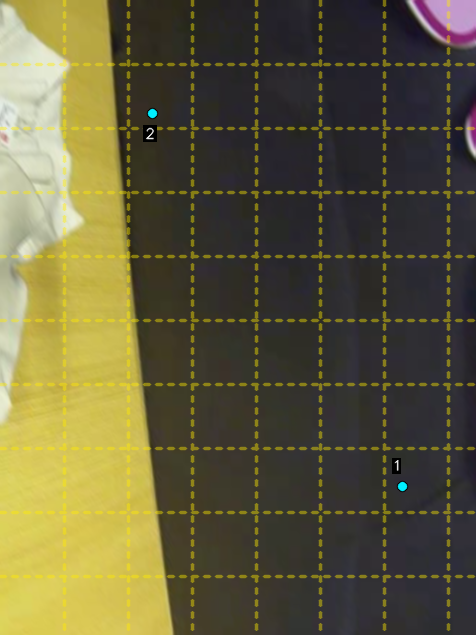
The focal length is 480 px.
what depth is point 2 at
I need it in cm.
36.3 cm
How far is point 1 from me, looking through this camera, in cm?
26.3 cm
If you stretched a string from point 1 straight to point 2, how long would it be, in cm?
35.9 cm
